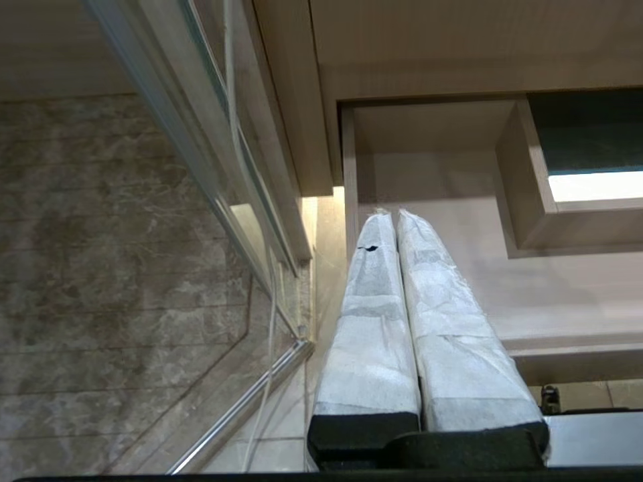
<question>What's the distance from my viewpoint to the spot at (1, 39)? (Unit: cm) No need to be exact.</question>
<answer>89 centimeters from the camera.</answer>
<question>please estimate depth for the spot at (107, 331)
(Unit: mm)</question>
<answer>Looks like 780 millimeters.</answer>
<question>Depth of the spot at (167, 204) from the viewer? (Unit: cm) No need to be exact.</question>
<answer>It's about 90 centimeters away.</answer>
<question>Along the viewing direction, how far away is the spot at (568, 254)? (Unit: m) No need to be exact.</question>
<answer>The camera is 0.60 meters from the spot at (568, 254).</answer>
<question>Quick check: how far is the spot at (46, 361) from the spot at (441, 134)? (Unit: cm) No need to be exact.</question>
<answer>It comes to 75 centimeters.</answer>
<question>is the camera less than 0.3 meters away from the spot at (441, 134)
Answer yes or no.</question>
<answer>No.</answer>
